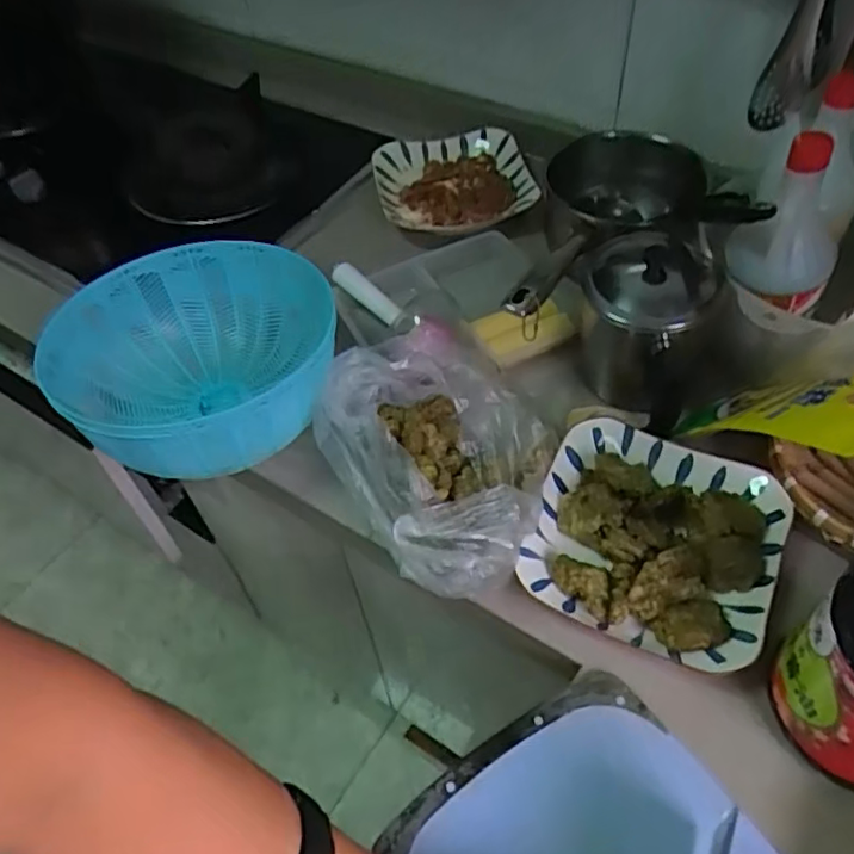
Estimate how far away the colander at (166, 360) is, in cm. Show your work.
Endpoints: (33, 358), (333, 358)
Real size ≈ 27.2 cm
Size in the image = 333 - 33 = 300 px
Focal length ≈ 710 px
Distance = focal length * real size / size in the image = 710 * 27.2 / 300 = 64.4 cm
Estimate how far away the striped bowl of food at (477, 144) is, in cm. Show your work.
Endpoints: (377, 195), (531, 172)
Real size ≈ 19.6 cm
Size in the image = sqrt((531 - 377)^2 + (195 - 172)^2) = 156 px
Distance = focal length * real size / size in the image = 710 * 19.6 / 156 = 89.2 cm
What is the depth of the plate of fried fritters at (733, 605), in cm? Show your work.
Endpoints: (542, 504), (777, 584)
Real size ≈ 19.4 cm
Size in the image = sqrt((777 - 542)^2 + (584 - 504)^2) = 248 px
Distance = focal length * real size / size in the image = 710 * 19.4 / 248 = 55.5 cm
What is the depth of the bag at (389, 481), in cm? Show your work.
Endpoints: (350, 348), (504, 581)
Real size ≈ 22.6 cm
Size in the image = sqrt((504 - 350)^2 + (581 - 348)^2) = 279 px
Distance = focal length * real size / size in the image = 710 * 22.6 / 279 = 57.5 cm
